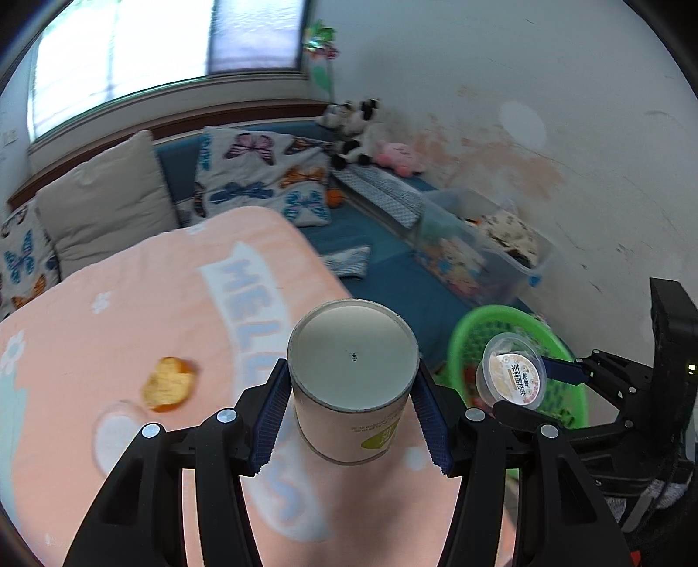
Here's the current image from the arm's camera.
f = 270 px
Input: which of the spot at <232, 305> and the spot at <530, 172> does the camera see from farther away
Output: the spot at <530, 172>
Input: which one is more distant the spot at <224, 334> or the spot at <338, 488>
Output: the spot at <224, 334>
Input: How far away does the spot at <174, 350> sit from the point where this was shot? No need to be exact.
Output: 256 millimeters
